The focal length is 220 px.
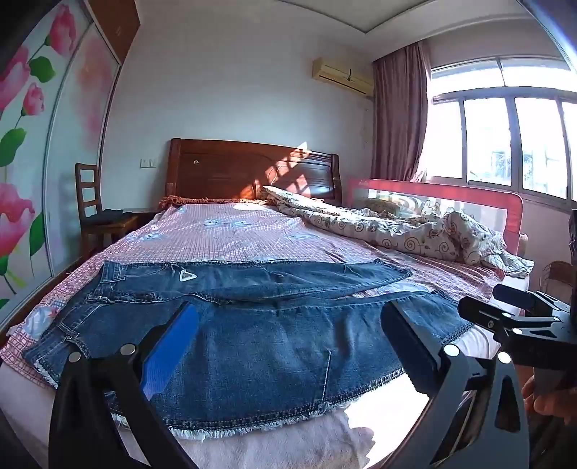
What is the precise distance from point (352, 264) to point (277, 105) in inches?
81.93

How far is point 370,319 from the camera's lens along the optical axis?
0.336 meters

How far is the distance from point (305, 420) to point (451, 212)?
912mm

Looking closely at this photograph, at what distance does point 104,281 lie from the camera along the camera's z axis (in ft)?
1.047

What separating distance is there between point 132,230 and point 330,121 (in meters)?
2.293

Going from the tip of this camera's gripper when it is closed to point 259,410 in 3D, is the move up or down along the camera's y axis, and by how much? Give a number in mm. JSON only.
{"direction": "down", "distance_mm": 125}

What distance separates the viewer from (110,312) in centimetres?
23.6

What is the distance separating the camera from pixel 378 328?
1.023 feet

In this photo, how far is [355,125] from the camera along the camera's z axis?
2.417 m

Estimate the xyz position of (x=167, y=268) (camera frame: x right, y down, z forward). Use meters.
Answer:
(-0.273, 0.060, 0.447)

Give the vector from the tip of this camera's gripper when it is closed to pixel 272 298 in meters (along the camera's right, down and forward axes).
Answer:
(-0.027, 0.061, 0.242)

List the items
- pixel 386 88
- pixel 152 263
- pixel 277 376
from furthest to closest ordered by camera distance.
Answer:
pixel 386 88 > pixel 152 263 > pixel 277 376

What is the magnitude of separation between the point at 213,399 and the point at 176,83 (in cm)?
246.2

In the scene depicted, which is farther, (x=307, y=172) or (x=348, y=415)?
(x=307, y=172)

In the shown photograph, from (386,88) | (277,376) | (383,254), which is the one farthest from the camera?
(386,88)

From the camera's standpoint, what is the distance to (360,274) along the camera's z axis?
21.69 inches

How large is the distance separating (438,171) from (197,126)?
2445mm

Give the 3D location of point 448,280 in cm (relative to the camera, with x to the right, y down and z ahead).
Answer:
(46.0, 11.0, 51.3)

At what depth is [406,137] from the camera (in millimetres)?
2032

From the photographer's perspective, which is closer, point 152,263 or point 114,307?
point 114,307

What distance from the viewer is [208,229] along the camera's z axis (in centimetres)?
95.1

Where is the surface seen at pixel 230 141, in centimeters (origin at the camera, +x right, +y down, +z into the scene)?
(-55.2, -96.4, 192.4)

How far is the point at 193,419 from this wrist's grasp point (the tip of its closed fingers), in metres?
0.151

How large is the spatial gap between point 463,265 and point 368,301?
21.96 inches

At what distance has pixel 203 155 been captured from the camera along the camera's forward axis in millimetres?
1833

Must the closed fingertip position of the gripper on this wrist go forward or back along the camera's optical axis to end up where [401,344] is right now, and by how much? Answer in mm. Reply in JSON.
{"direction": "back", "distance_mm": 47}

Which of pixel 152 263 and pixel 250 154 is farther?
pixel 250 154
